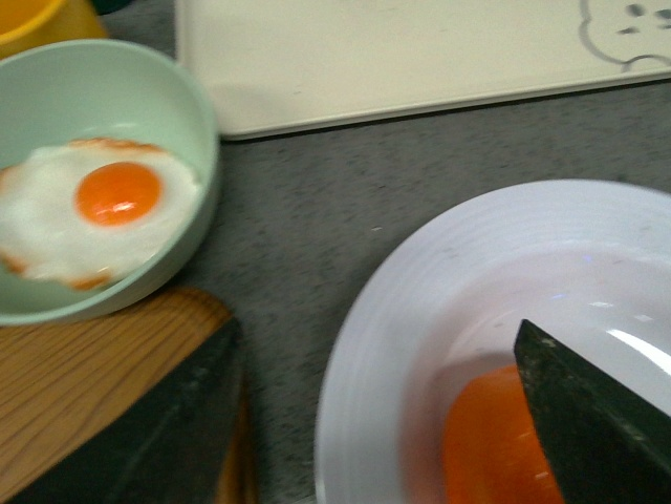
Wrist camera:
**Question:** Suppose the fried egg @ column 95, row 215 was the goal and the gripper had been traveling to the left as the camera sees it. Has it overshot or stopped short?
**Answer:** stopped short

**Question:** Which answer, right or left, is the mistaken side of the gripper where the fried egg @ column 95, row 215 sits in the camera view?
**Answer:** right

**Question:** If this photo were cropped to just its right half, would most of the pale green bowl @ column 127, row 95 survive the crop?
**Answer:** no

